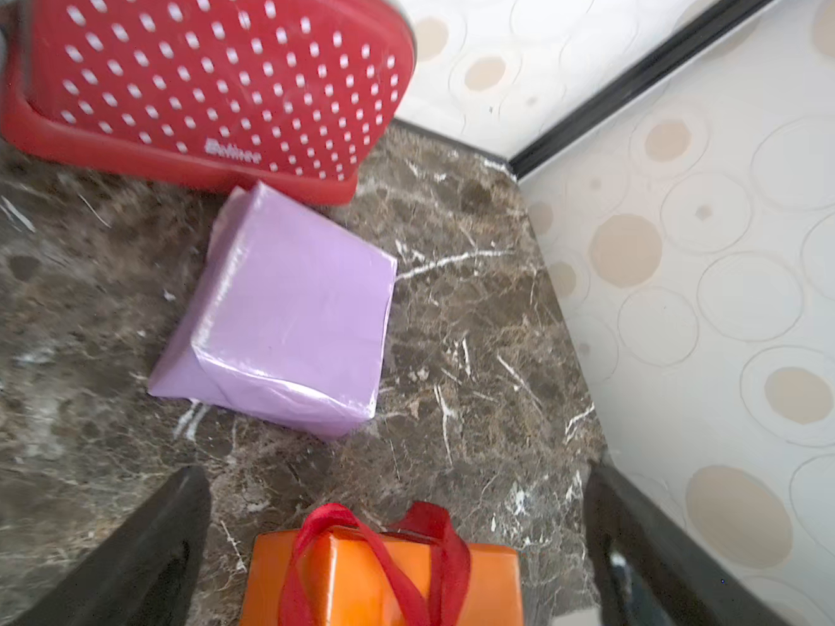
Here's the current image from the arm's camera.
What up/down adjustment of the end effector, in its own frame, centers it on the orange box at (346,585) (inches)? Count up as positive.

-5.5

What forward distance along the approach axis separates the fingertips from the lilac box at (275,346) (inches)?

5.9

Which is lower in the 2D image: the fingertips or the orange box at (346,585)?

the orange box at (346,585)

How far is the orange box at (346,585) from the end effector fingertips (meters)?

0.149

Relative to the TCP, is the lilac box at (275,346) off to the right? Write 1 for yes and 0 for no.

0

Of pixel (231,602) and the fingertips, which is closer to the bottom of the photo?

pixel (231,602)

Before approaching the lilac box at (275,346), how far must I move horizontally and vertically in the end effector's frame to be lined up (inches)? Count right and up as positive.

[-2.9, -3.3]

